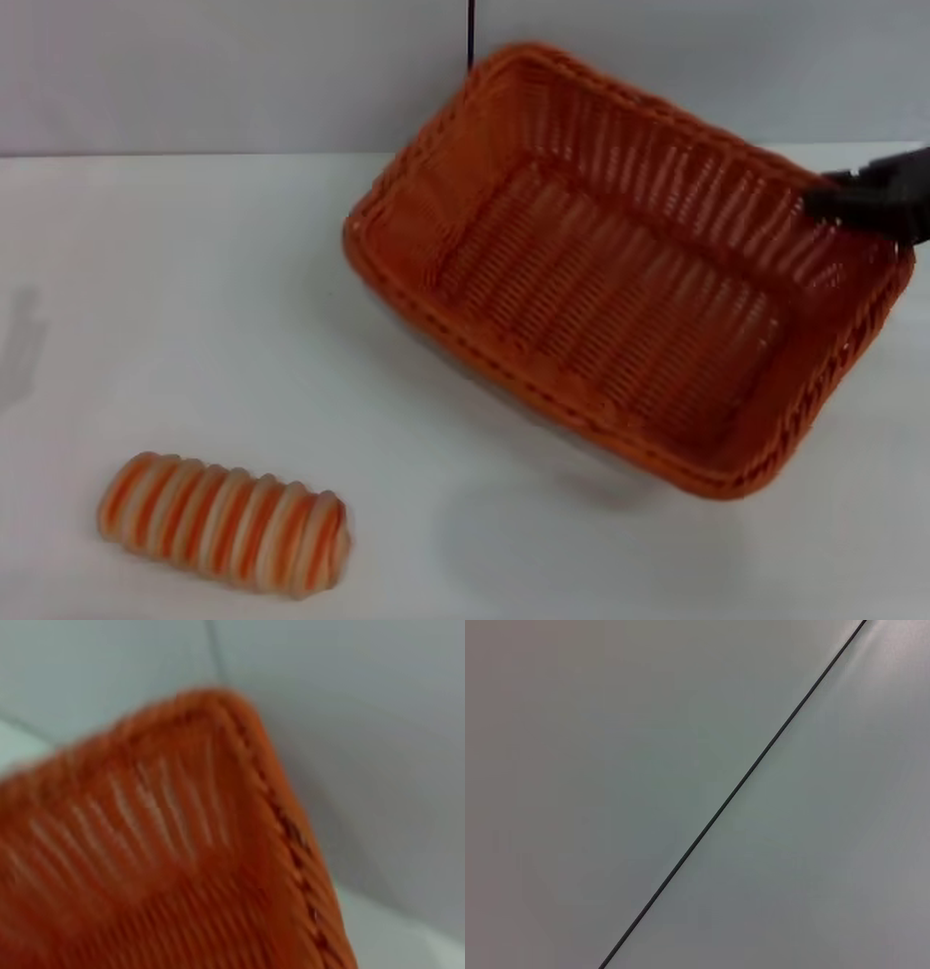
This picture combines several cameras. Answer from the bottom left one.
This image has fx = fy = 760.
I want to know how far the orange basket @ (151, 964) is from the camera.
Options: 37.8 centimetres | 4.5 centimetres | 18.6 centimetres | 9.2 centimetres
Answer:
37.8 centimetres
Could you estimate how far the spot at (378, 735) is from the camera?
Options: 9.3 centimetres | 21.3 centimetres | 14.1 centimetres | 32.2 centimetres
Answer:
32.2 centimetres
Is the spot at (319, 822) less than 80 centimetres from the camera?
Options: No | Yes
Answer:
Yes
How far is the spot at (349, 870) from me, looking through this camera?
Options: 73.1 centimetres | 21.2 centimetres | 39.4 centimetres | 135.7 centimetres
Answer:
39.4 centimetres
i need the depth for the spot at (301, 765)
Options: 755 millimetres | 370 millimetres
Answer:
370 millimetres
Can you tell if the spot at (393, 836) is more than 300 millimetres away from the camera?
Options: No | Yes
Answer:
Yes
